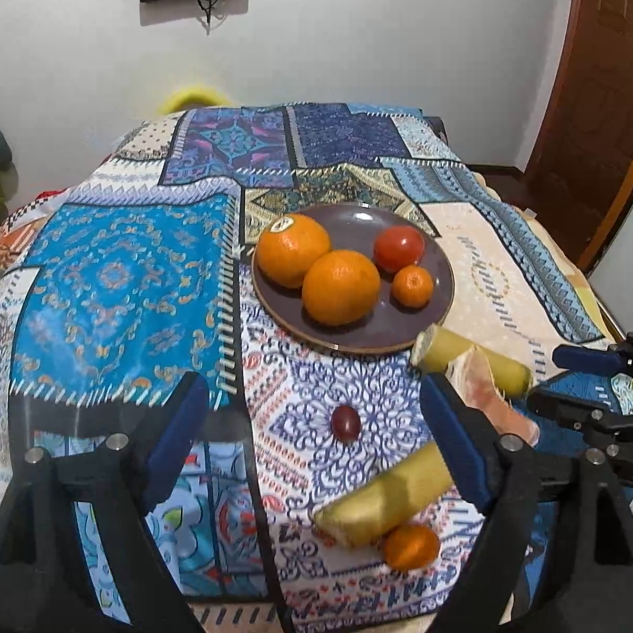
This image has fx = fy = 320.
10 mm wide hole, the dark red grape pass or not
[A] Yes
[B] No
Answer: [B] No
